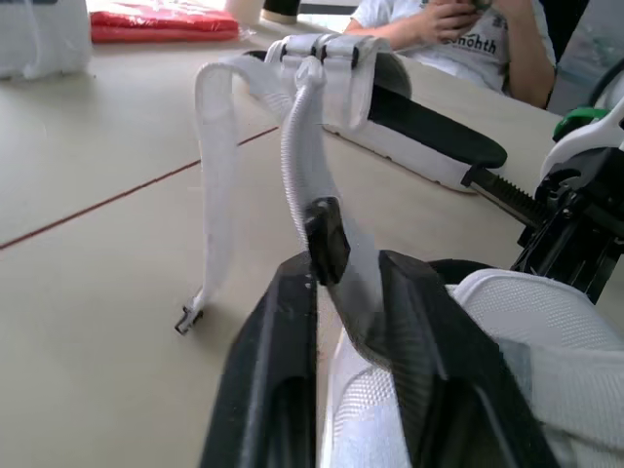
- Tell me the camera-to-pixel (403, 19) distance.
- Approximately 905 mm.
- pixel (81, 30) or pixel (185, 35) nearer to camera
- Pixel (81, 30), I think.
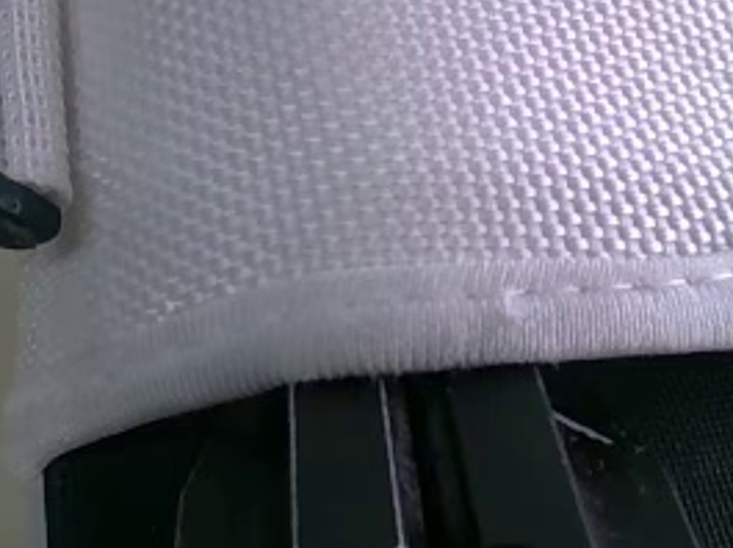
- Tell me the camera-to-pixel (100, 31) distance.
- Approximately 95 mm.
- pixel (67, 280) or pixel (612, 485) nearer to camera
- Pixel (612, 485), I think.
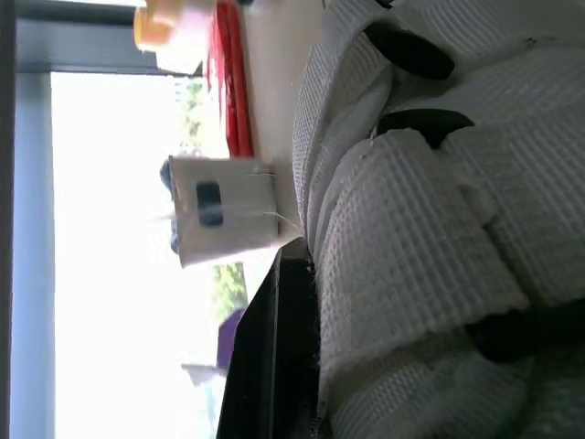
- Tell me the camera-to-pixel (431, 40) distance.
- Approximately 69 mm.
